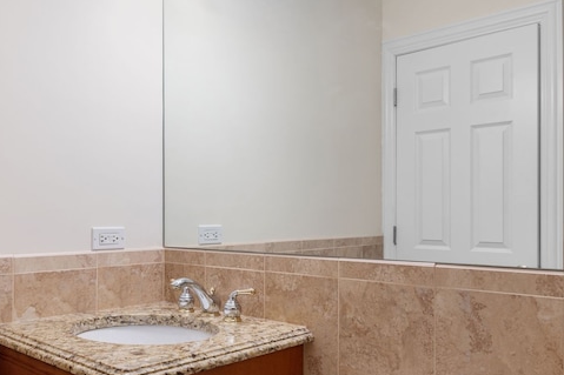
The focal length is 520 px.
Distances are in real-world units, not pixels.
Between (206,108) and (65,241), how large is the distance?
763 mm

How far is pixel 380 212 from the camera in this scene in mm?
1591

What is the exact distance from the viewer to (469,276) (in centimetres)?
127

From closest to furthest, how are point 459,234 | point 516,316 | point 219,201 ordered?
point 516,316
point 459,234
point 219,201

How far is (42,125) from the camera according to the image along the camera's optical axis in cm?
170

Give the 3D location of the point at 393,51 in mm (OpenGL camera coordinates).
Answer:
(349, 428, -1652)

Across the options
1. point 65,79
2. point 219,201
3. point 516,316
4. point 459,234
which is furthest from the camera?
point 219,201

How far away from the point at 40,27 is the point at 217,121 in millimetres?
729

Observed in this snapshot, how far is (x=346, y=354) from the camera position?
58.1 inches

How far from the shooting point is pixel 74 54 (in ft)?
5.87

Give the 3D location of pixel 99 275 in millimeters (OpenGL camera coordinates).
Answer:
(-649, -314, -1829)

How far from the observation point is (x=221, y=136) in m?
2.12

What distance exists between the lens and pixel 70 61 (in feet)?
5.83

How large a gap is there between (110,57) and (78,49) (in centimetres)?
12

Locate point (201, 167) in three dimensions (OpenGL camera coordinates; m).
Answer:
(-0.32, 0.08, -2.10)

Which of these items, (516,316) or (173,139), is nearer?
(516,316)

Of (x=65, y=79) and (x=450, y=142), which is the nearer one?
(x=450, y=142)

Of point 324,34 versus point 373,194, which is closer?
point 373,194

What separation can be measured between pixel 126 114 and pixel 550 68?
55.3 inches

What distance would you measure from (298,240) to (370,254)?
35 cm

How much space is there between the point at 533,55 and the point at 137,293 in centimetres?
152

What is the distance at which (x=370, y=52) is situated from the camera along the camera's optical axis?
1745mm

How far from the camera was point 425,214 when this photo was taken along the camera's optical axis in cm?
150
